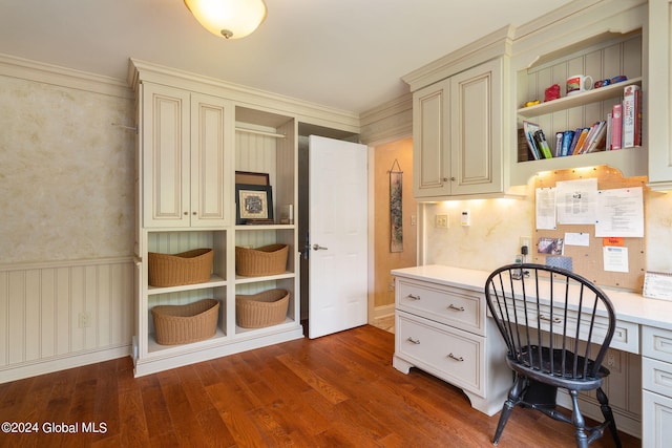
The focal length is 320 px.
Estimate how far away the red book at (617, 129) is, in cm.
170.4
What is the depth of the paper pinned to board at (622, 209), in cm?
181.1
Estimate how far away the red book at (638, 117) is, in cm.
163.1
